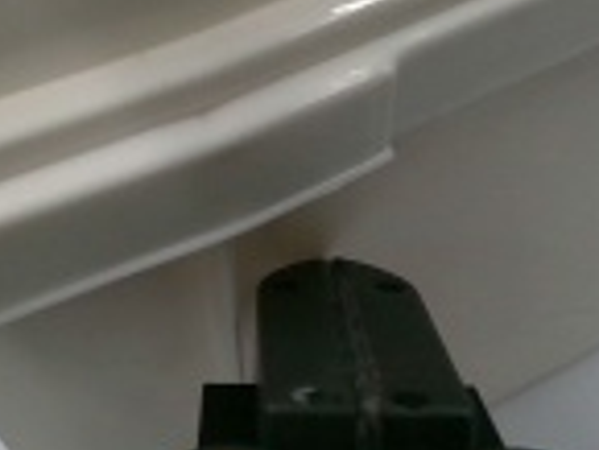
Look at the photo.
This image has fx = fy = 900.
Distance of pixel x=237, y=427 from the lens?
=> Roughly 3 inches.
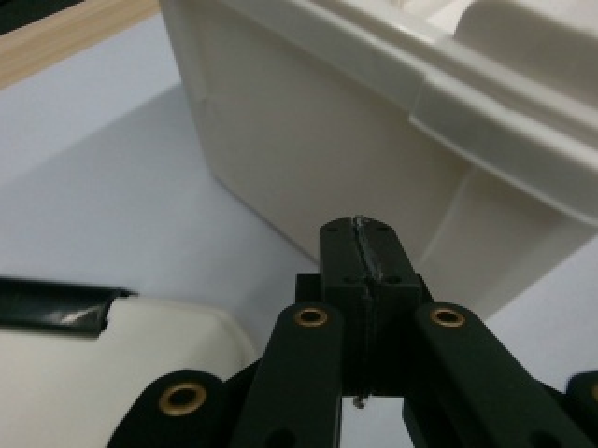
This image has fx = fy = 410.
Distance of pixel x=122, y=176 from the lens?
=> Roughly 9 inches.
